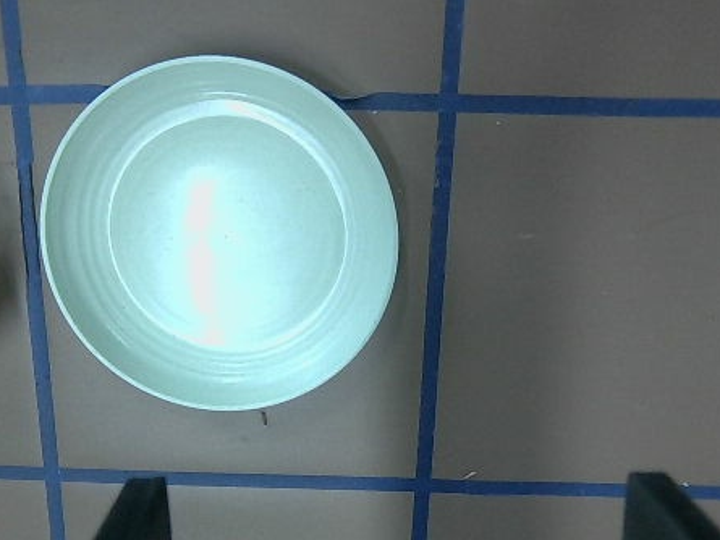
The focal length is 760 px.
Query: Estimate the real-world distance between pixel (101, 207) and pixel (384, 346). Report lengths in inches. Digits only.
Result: 7.2
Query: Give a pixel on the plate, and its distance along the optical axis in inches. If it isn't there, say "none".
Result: (219, 233), 17.0 inches
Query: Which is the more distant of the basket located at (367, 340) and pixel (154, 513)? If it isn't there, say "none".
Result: none
